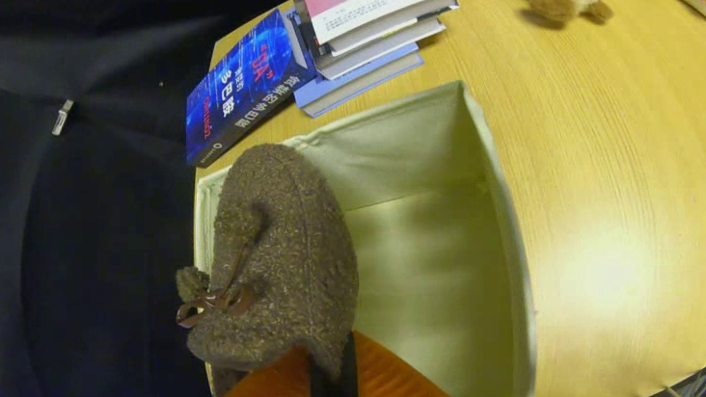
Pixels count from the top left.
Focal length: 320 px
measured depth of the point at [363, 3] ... 292 mm
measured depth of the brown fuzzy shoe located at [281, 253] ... 130 mm
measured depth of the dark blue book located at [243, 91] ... 395 mm
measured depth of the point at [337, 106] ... 391 mm
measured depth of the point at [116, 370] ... 487 mm
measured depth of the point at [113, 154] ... 673 mm
